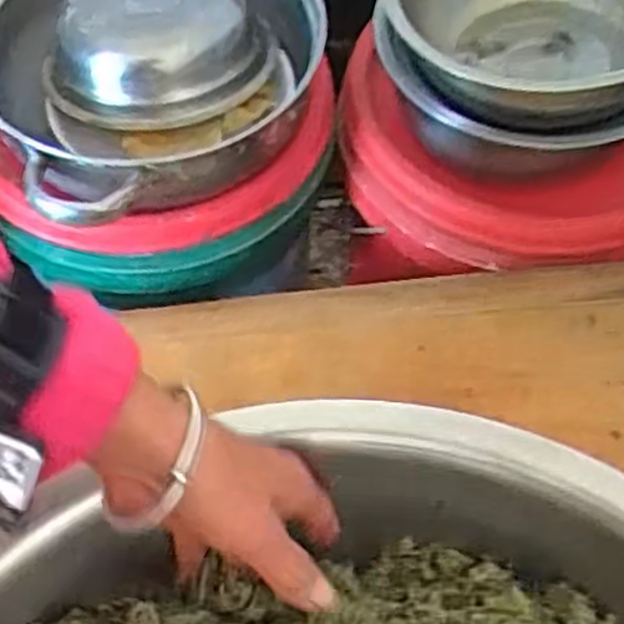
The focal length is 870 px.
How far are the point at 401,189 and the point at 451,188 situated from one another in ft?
0.141

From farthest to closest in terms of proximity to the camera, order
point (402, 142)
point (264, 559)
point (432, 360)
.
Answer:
point (402, 142) > point (432, 360) > point (264, 559)

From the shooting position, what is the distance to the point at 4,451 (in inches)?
11.71

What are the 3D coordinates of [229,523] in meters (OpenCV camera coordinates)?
(-0.035, 0.091, 0.362)

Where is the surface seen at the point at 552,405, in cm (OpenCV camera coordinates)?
(16.2, 6.4, 59.3)

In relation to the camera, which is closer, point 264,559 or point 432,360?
point 264,559

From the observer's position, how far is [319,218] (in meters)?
1.145

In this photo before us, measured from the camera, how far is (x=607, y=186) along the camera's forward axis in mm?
636

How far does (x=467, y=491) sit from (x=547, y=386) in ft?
0.595

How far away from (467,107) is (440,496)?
0.917 feet

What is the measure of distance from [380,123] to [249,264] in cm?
15.1

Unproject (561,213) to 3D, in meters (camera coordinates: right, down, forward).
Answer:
(0.181, -0.070, 0.657)

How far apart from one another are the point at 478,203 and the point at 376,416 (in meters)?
0.277

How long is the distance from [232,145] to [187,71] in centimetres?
7.0

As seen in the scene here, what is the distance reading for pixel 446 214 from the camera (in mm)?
677

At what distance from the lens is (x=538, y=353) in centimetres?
61.2

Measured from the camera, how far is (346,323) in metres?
0.625

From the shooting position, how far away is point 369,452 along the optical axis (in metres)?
0.442

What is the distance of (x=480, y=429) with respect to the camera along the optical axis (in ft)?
1.412

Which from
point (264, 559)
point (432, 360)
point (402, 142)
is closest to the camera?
point (264, 559)

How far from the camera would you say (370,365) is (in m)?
0.612

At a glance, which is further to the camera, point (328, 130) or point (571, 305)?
point (328, 130)
